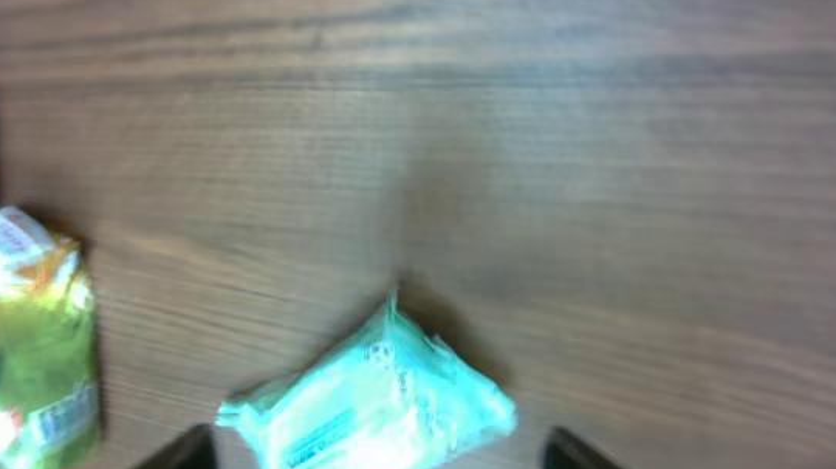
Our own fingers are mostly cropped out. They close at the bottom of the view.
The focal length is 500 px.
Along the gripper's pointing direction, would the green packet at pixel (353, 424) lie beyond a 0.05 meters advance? Yes
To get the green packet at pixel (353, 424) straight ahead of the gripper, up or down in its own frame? Down
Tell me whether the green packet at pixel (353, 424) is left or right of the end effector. left
